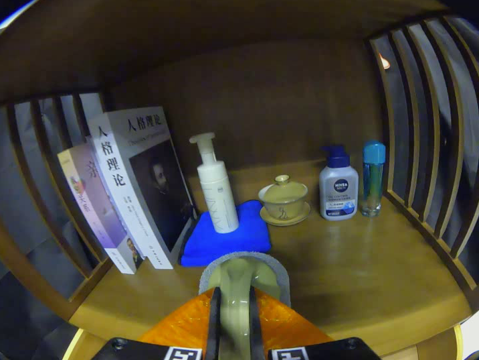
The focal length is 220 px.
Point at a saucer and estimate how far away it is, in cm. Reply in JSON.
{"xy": [270, 220], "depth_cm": 36.1}
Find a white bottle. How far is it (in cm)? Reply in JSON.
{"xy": [338, 175], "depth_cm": 30.5}
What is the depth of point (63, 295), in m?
0.23
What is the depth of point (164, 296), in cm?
26.3
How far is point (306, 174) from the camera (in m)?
0.40
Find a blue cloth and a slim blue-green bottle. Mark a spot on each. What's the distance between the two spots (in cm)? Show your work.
Blue cloth: pixel (211, 245), depth: about 31.9 cm
Slim blue-green bottle: pixel (374, 148), depth: about 27.3 cm
Difference across the image: about 29.6 cm
Depth difference = 31.9 - 27.3 = 4.6 cm
Straight-line distance = sqrt(difference across the image^2 + depth difference^2) = sqrt(29.6^2 + 4.6^2) = 30.0 cm
